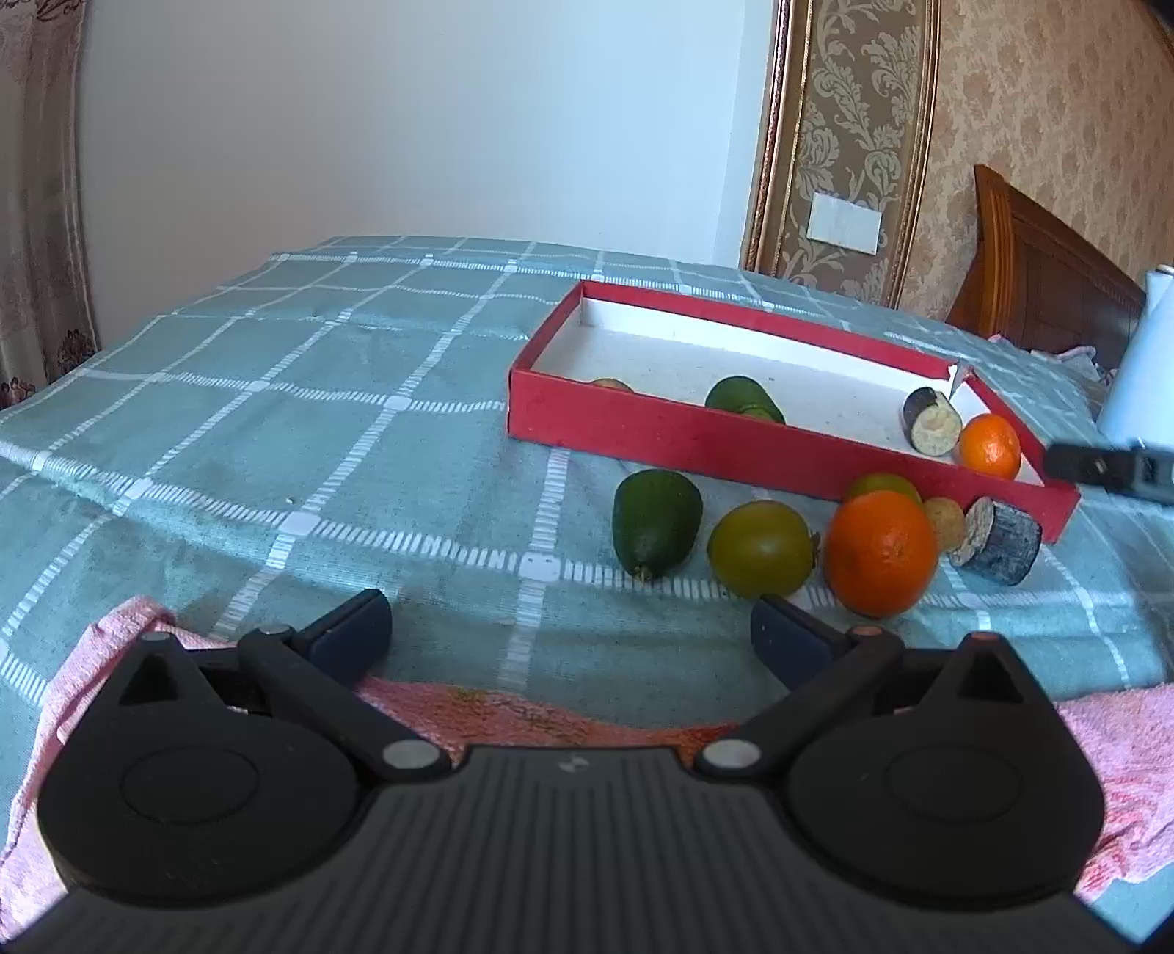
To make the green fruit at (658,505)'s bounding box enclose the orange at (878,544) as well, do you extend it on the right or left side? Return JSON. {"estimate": "right"}
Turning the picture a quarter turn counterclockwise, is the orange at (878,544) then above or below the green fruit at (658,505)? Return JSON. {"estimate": "above"}
